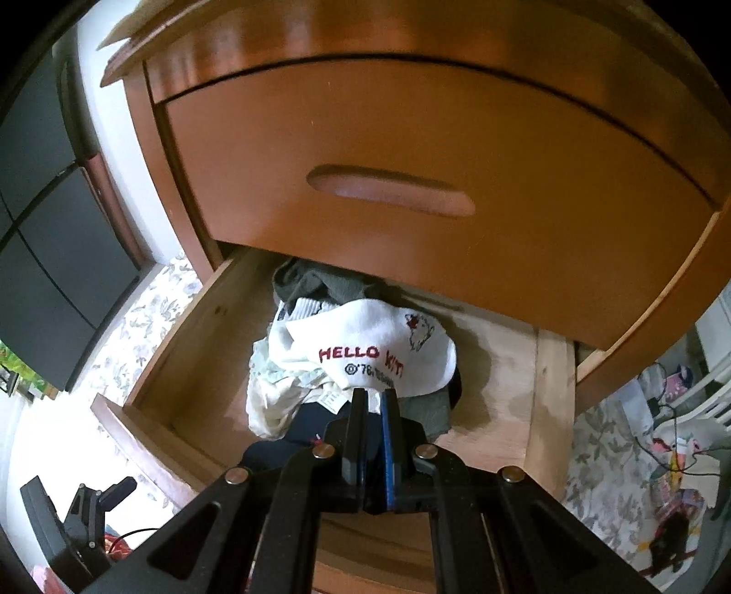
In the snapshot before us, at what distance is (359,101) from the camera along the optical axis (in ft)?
0.353

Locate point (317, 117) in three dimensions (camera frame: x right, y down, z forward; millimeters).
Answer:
(-29, -111, 121)

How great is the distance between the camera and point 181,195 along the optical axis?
19.3 centimetres

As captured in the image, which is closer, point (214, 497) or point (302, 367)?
point (214, 497)

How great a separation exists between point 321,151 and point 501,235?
0.114m

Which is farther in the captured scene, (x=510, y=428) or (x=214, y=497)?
(x=510, y=428)

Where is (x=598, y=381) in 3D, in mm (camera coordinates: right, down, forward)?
(203, 53, 185)

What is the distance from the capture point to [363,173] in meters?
0.145

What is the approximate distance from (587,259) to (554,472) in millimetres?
156

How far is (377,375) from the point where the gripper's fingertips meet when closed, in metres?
0.066

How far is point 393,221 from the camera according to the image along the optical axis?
164mm

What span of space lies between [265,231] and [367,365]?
0.136 m

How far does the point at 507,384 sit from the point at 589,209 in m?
0.206

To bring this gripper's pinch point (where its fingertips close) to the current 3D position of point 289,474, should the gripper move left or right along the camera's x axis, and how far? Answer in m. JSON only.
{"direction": "left", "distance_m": 0.022}

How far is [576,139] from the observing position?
0.263 feet

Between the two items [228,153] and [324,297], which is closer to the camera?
[228,153]

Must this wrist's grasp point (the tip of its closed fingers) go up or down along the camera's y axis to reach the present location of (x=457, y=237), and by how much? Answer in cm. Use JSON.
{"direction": "up", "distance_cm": 8.6}

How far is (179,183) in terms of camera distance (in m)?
0.185

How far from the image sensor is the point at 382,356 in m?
0.199

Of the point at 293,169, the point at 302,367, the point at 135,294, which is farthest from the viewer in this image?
the point at 135,294

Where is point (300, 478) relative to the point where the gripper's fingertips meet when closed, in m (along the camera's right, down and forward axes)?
(-0.019, 0.003, -0.068)

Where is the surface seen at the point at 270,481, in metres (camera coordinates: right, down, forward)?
(-0.027, 0.044, 0.064)

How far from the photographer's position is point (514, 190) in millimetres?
117

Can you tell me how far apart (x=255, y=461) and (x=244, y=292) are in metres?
0.195

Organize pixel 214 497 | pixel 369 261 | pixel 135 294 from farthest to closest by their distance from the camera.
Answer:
pixel 135 294
pixel 369 261
pixel 214 497

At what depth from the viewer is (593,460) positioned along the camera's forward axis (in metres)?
0.340

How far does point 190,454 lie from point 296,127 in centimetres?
25.2
